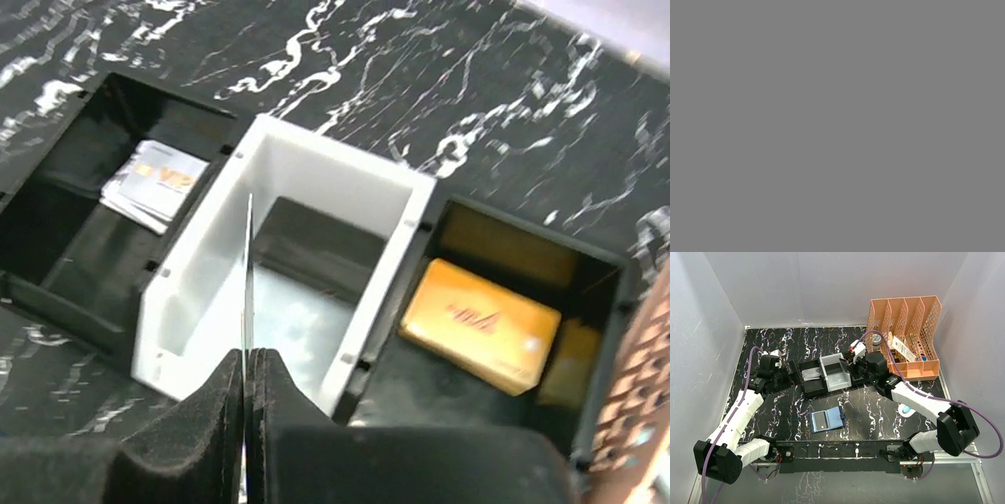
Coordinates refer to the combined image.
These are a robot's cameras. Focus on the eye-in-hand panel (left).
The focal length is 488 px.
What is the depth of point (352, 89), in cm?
41.5
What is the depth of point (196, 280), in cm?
30.4
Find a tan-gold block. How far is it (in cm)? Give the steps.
Pixel: (481, 324)
Endpoints: (461, 365), (501, 286)
Size in the image = √((501 − 461)² + (365 − 286)²) = 89 px
True size ≈ 6.1 cm
Distance from the camera = focal length × true size / size in the image = 488 × 6.1 / 89 = 33.4 cm
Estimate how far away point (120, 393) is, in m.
0.333
